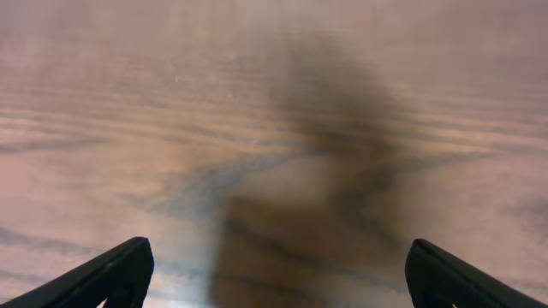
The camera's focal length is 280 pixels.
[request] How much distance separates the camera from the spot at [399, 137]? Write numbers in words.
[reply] seventeen centimetres
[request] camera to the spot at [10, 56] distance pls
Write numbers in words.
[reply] twenty centimetres
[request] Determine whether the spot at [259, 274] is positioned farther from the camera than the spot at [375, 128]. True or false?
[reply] false
